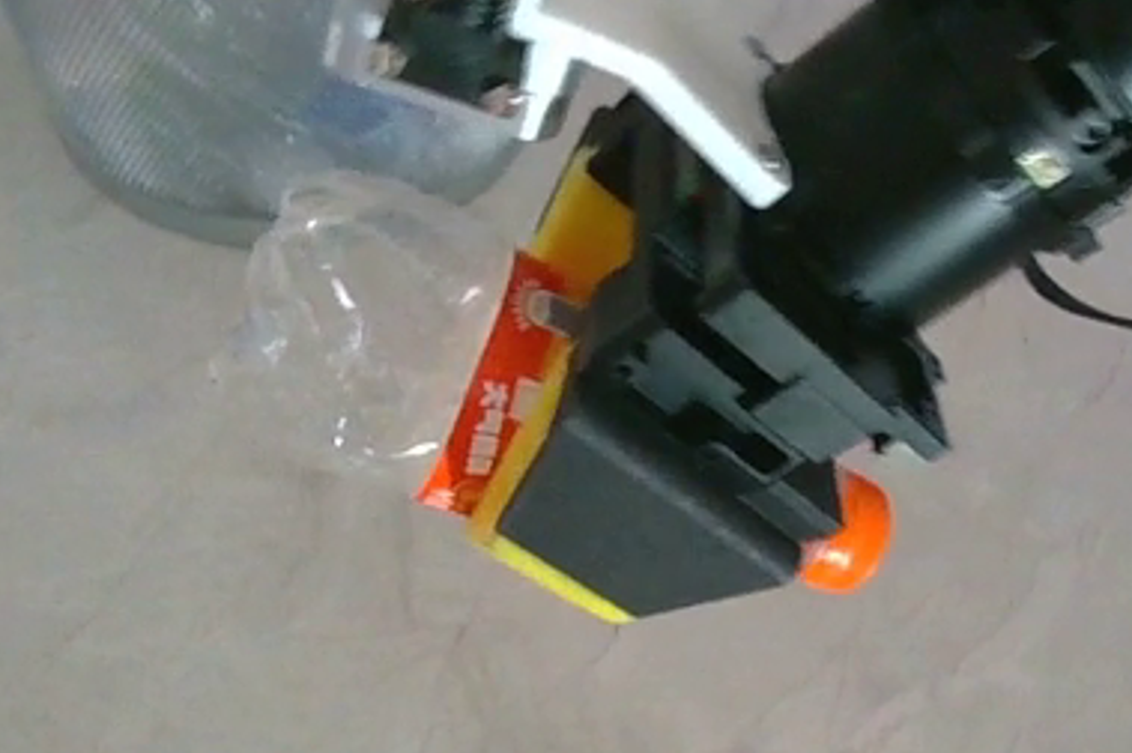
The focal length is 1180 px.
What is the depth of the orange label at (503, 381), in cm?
24.1
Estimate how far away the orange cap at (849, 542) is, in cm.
30.3
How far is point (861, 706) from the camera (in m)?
0.418
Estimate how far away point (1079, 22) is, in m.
0.182
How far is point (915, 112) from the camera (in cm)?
19.5
